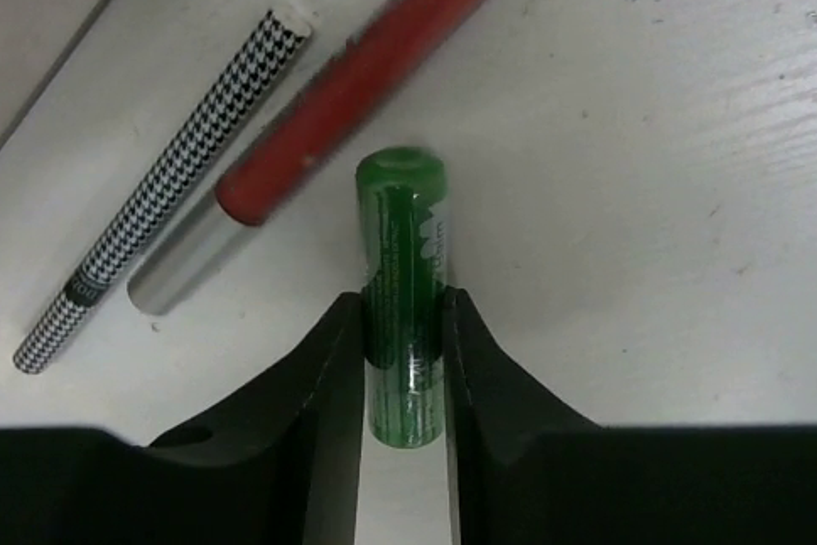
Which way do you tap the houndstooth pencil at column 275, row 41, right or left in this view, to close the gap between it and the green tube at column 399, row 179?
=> right
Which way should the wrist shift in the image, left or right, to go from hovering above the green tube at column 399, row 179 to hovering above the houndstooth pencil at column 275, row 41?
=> left
